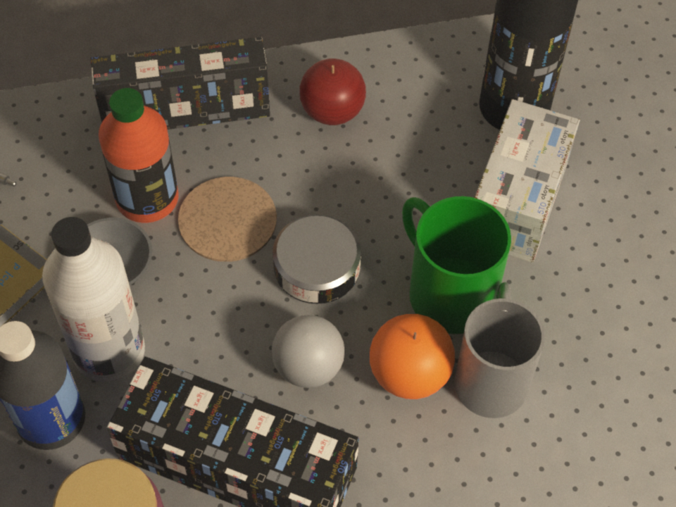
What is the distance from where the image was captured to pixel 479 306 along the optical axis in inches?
43.53

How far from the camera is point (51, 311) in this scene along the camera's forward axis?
1216mm

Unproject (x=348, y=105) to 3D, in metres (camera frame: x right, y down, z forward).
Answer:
(0.010, -0.150, 1.289)

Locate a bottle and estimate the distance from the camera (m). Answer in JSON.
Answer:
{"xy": [138, 158], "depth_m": 1.174}

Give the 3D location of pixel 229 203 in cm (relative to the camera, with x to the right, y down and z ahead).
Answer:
(-10.9, -5.0, 127.5)

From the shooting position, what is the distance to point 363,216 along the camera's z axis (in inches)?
50.15

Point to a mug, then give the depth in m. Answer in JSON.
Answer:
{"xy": [499, 344], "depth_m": 1.179}

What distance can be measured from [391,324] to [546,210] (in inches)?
7.32

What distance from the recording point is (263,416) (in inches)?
42.62

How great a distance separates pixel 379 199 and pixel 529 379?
10.58 inches

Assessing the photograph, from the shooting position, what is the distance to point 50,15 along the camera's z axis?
178.2 centimetres

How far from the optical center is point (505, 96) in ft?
4.203

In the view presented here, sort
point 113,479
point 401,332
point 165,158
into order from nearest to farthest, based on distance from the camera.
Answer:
point 113,479, point 401,332, point 165,158

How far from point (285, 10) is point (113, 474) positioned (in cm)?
103.6

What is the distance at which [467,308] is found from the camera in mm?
1164

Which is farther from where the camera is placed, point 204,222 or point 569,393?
point 204,222

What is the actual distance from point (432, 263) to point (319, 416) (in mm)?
179

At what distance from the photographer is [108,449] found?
114.4 cm

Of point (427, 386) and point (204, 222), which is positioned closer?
point (427, 386)
